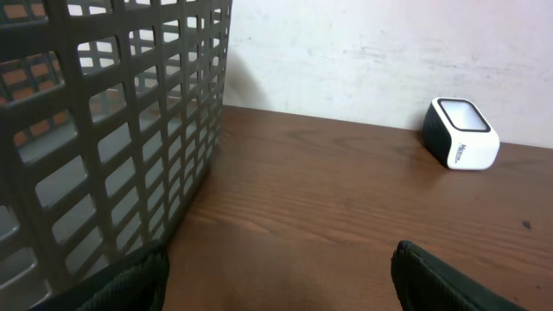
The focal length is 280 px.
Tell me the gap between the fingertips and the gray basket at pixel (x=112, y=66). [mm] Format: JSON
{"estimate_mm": 119}
